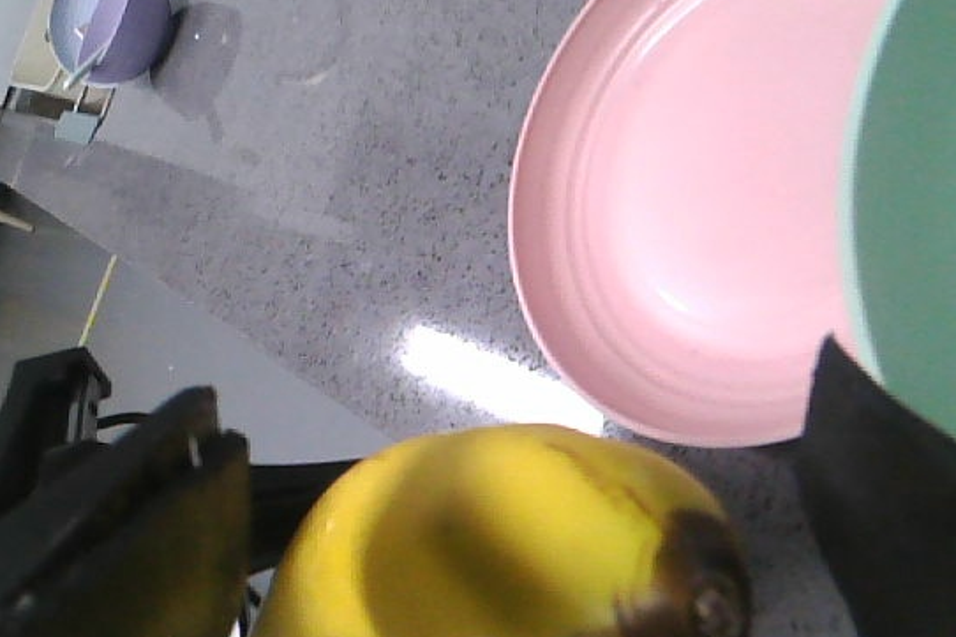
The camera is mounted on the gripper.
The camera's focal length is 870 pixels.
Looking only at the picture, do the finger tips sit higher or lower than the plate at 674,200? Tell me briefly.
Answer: The finger tips are lower in the picture.
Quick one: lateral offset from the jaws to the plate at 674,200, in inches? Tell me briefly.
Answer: Close to 2.3 inches to the right.
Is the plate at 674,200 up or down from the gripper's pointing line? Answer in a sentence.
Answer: To aim directly at the plate at 674,200, the end effector must shift, in its own frame, down.
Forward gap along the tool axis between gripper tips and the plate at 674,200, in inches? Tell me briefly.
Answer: 7.8 inches along the approach axis.
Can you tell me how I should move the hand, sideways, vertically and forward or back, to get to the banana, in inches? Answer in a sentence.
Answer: It's 0.1 inches to the left, 0.1 inches down and 0.6 inches back.
